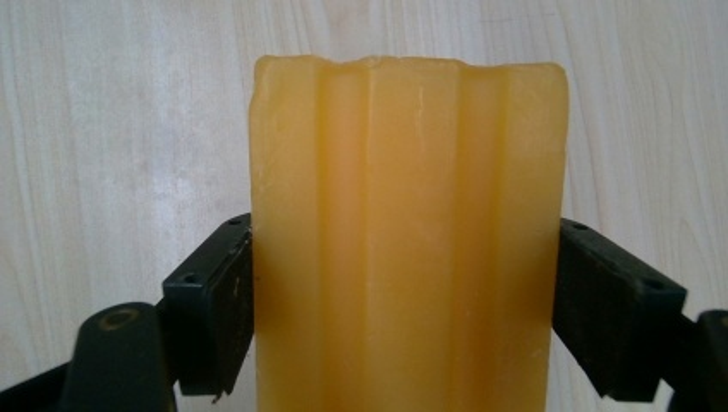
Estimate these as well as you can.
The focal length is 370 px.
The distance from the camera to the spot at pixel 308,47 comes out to 8 in.
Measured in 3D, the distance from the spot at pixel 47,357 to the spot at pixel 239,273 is 7 in.
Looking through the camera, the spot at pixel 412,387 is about 3 in away.
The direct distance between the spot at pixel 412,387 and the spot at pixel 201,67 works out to 7 in.
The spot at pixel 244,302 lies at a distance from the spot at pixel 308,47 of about 6 in.
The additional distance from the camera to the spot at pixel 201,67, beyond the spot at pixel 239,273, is 4 in.
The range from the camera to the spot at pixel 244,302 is 3 in.
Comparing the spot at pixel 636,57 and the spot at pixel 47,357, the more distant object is the spot at pixel 636,57.
